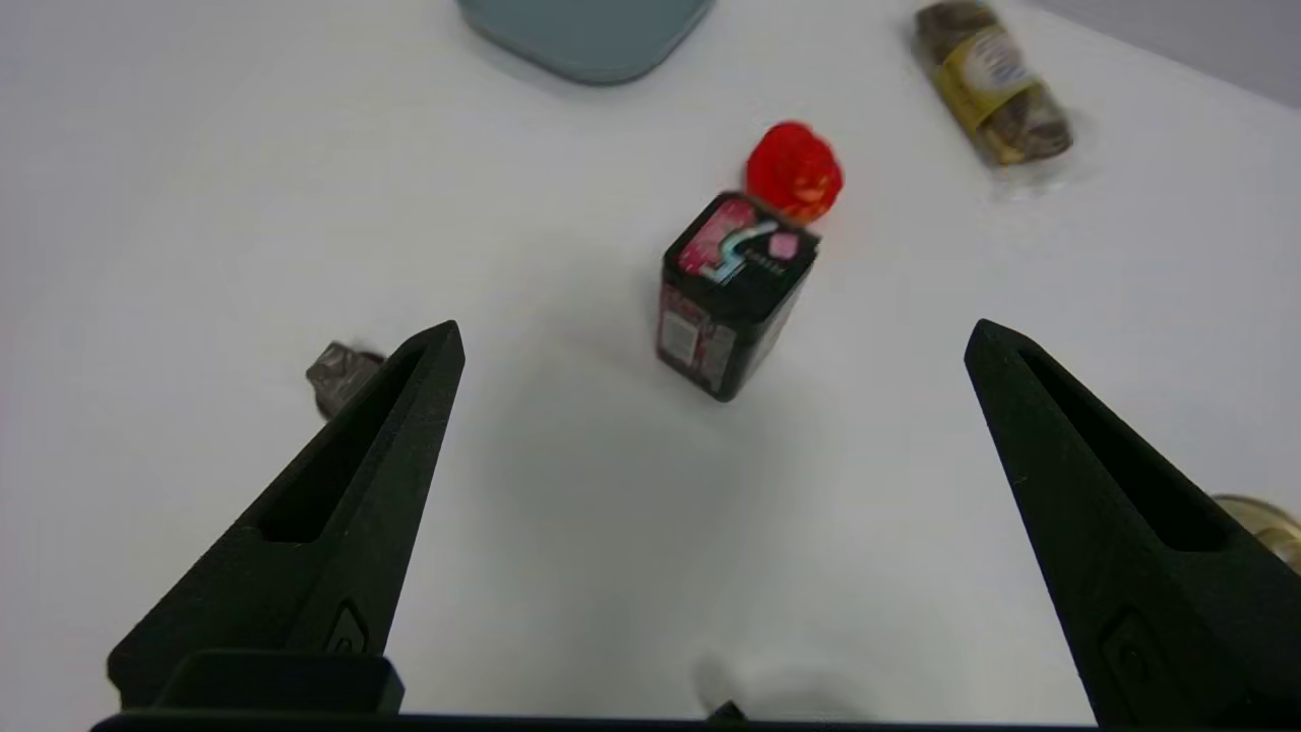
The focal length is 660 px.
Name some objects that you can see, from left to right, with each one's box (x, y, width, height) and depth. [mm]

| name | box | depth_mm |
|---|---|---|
| small dark grey object | [306, 342, 78, 77] | 260 |
| black box | [657, 192, 162, 210] | 219 |
| red plastic object | [746, 121, 98, 103] | 295 |
| brown snack package | [916, 0, 157, 166] | 334 |

